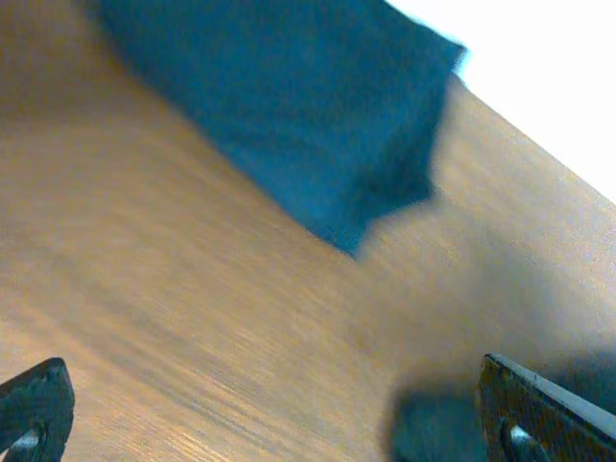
Operator: Which way should you move, and how far in each direction, so you point directly at the navy garment at (306,78)? (Unit: inches) Format: JSON Positive means left and down.
Robot: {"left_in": -0.9, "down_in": -1.4}
Operator: Depth estimate for the navy garment at (306,78), please. (Unit: inches) Format: JSON
Robot: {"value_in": 12.9}
